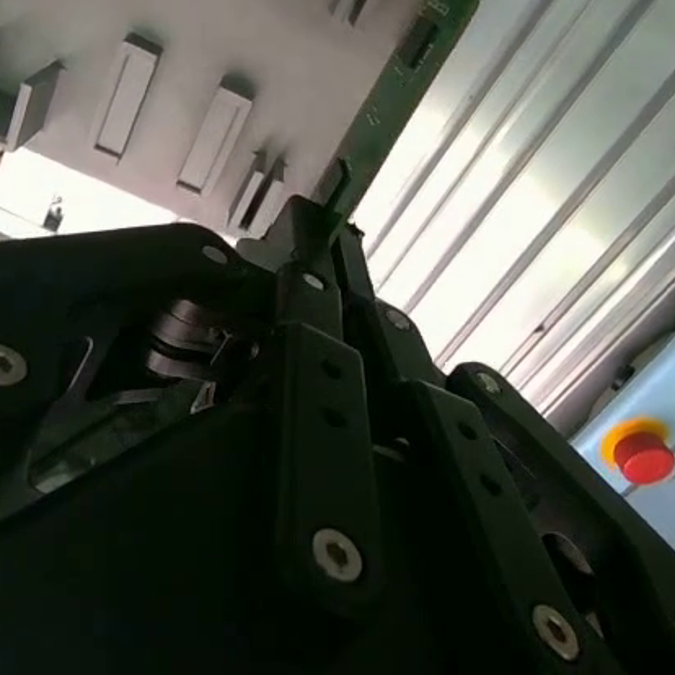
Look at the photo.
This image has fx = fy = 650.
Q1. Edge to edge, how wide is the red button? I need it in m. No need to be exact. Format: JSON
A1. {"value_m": 0.03}

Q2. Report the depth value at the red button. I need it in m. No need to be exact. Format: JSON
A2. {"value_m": 0.35}

